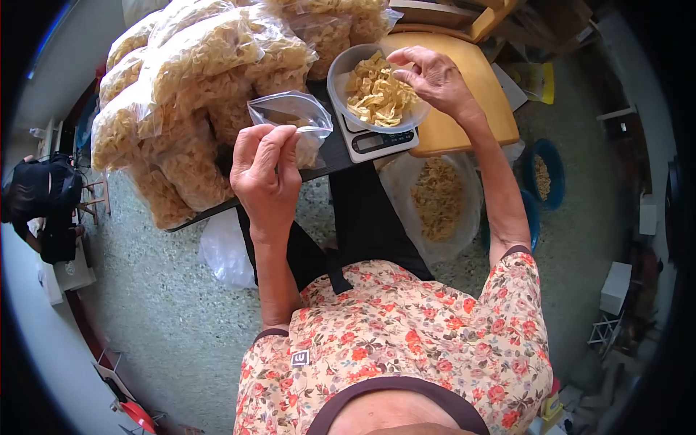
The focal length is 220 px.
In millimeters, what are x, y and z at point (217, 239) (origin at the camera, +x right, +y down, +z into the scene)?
(-493, 102, 758)

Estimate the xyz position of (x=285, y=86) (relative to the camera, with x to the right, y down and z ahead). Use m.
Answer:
(-0.088, -0.186, 0.284)

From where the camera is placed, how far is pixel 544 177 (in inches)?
41.63

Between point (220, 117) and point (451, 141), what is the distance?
1.633 ft

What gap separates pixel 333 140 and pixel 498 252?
351 mm

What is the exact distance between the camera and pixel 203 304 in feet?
2.94

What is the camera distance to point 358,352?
0.19m

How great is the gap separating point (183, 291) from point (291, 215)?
1104mm

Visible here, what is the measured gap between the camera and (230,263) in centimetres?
77.1

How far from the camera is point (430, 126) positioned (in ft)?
1.61

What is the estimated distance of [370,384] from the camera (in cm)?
14.3

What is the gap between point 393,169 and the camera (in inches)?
27.69

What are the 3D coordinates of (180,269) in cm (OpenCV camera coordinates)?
(-83.9, 28.6, 88.0)

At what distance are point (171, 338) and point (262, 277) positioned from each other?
1.34m

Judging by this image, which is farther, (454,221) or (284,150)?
(454,221)

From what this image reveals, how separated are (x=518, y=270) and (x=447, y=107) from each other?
0.23 metres

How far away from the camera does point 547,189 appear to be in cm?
105.9

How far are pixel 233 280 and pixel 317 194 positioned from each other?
493 mm

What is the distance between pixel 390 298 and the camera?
0.966 feet
